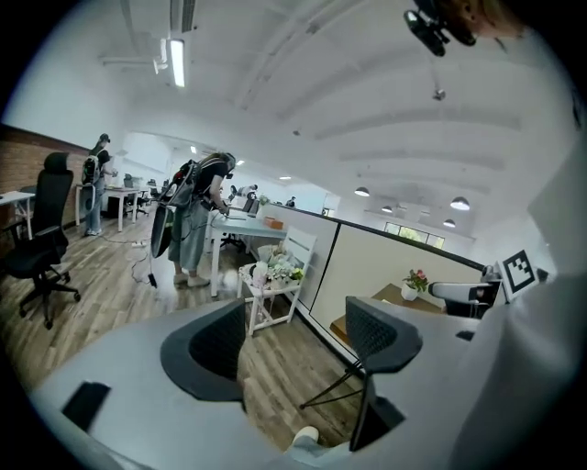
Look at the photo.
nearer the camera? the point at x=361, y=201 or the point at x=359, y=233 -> The point at x=359, y=233 is in front.
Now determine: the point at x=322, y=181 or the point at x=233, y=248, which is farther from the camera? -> The point at x=322, y=181 is further.
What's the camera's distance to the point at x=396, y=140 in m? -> That's 2.8 m.
